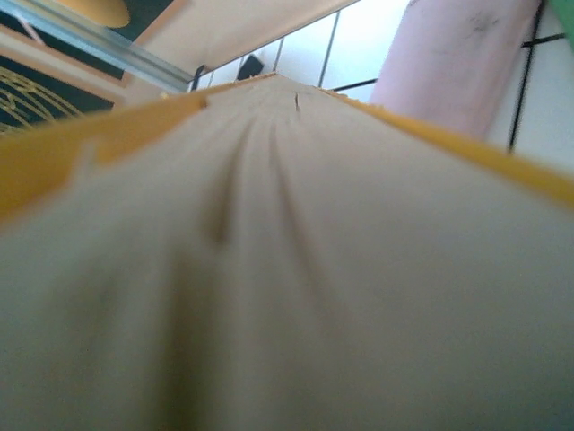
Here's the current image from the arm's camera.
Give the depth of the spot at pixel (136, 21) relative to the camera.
572 millimetres
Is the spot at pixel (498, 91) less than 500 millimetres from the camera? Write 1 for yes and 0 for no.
1
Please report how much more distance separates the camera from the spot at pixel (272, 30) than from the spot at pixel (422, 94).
245 millimetres
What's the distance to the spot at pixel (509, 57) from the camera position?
207 millimetres
